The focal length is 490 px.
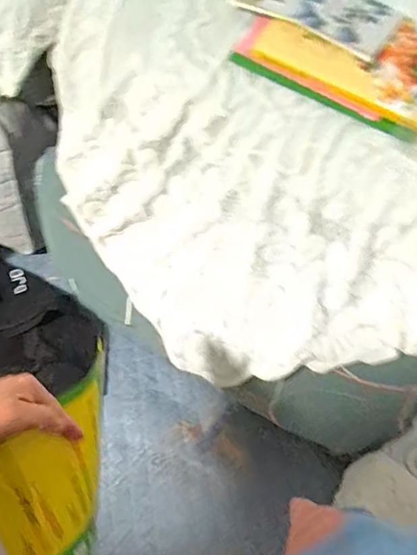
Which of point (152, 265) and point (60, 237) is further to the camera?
point (60, 237)

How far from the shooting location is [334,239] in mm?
647

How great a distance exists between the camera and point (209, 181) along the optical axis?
70.8 cm

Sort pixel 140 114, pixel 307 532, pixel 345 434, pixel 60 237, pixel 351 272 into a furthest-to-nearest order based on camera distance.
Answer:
1. pixel 60 237
2. pixel 345 434
3. pixel 140 114
4. pixel 351 272
5. pixel 307 532

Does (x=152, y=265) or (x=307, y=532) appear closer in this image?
(x=307, y=532)

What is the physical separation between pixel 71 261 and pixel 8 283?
137 millimetres

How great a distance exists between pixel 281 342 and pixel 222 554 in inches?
14.35

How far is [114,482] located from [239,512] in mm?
216

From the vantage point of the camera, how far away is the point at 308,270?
2.207 feet

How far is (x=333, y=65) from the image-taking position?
635 mm

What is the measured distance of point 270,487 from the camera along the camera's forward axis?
31.74 inches

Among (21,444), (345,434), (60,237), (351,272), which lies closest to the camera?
(21,444)

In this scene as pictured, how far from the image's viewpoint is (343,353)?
2.164 ft

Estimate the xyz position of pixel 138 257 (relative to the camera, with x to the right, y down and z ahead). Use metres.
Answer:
(-0.109, -0.030, 0.773)

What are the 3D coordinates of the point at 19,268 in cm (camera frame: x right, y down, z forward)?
(-40.1, -1.9, 105.6)

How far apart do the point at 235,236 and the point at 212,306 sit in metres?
0.11

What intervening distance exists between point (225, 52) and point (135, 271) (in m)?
0.34

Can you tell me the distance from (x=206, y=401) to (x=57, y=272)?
0.46 metres

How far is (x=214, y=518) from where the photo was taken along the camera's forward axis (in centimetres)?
79.2

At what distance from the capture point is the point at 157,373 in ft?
3.05

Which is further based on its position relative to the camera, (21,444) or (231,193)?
(231,193)

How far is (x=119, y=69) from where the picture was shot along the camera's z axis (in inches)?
28.62

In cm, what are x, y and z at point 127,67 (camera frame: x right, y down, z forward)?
(-11.7, -30.2, 72.1)
